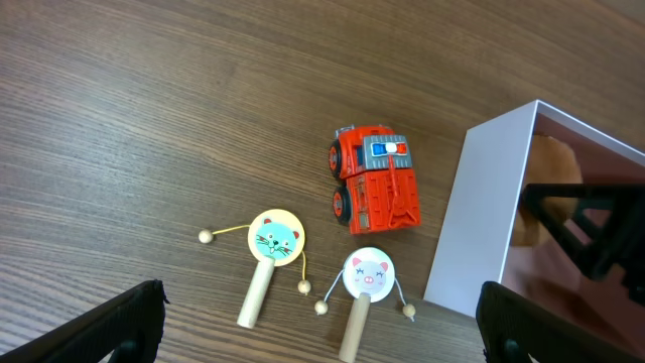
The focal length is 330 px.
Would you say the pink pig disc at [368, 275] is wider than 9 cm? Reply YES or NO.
NO
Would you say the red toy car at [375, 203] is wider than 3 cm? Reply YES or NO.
YES
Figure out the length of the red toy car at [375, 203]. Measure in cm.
9.0 cm
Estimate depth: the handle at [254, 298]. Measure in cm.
27.0 cm
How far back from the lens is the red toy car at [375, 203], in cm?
25.5 cm
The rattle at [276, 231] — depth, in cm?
28.9 cm
